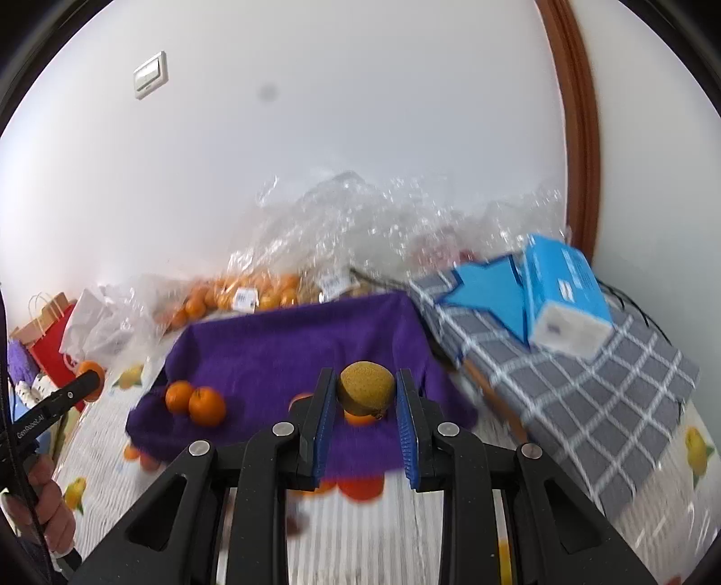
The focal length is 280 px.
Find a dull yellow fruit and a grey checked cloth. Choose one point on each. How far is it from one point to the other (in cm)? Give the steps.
Dull yellow fruit: pixel (366, 386), depth ≈ 11.0 cm
Grey checked cloth: pixel (586, 417), depth ≈ 16.4 cm
Offset across the image ≈ 19.5 cm
Depth offset = 16.4 − 11.0 = 5.4 cm
Distance = √(offset across the image² + depth offset²) = √(19.5² + 5.4²) = 20.2 cm
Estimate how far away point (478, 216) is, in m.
0.436
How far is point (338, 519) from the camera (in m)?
0.166
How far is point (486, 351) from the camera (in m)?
0.222
